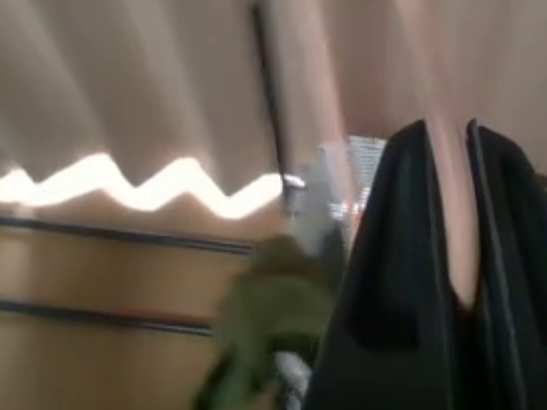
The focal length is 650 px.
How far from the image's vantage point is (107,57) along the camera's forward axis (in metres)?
1.015

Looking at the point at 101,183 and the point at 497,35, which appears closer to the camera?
the point at 497,35

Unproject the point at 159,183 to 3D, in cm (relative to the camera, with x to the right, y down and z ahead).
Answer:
(-20.7, -4.3, 130.3)

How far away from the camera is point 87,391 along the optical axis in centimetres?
118.1

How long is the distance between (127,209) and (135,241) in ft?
0.233

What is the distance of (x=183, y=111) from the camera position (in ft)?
3.523

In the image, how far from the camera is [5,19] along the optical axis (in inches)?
37.60

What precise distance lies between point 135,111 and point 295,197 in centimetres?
41.4

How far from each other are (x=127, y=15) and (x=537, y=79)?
584mm

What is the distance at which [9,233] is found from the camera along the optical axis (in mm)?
1337

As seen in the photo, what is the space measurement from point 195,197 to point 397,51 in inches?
21.97

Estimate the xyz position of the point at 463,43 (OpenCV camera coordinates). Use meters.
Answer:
(0.262, -0.224, 0.863)

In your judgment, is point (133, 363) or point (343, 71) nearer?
point (343, 71)

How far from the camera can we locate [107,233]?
4.313 feet

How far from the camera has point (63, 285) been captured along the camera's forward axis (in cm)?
127.7

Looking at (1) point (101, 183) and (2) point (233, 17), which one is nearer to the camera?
(2) point (233, 17)

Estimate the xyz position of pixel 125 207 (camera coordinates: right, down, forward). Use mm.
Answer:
(-274, 3, 1333)

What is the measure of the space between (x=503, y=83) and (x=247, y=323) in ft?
1.739

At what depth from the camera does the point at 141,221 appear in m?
1.320

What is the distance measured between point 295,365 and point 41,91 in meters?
0.662

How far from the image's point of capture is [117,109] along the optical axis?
3.689 ft
